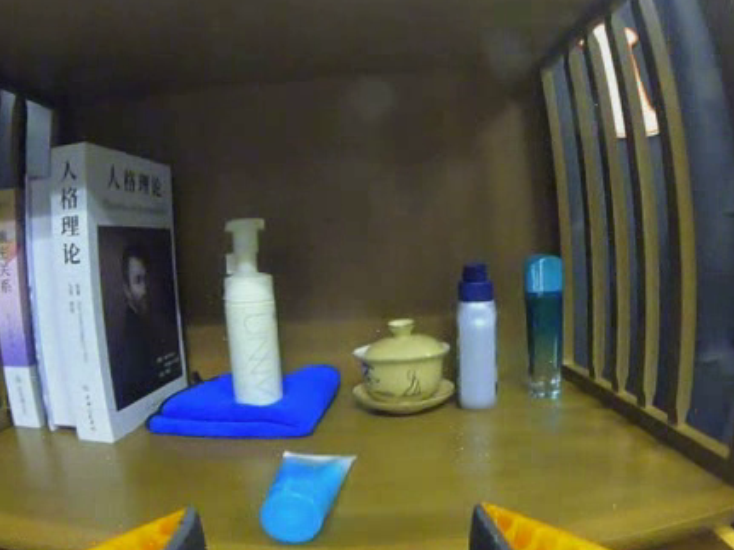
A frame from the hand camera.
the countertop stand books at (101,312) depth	39.1 cm
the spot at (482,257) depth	55.4 cm
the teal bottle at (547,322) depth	47.3 cm
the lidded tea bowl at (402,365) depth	43.9 cm
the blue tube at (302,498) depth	24.7 cm
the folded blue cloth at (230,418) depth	40.9 cm
